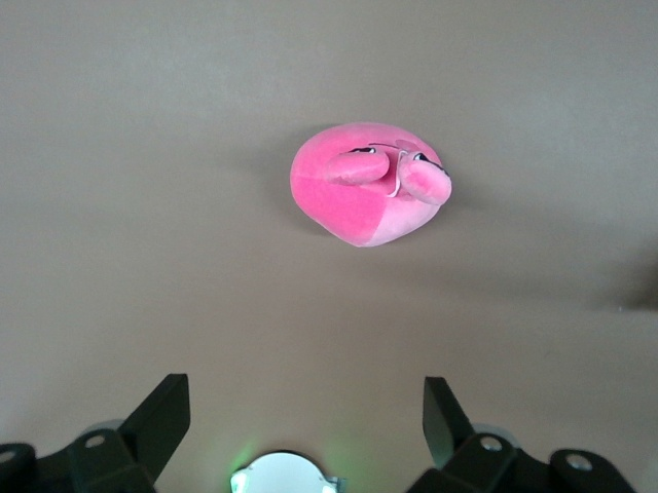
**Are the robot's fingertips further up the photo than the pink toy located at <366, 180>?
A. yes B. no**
B

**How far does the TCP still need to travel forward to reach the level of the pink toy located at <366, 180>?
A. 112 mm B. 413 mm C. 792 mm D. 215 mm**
D

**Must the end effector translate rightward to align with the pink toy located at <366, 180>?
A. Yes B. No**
A

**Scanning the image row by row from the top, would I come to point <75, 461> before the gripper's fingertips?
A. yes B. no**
B

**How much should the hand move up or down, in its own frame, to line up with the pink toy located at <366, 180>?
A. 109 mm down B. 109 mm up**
B

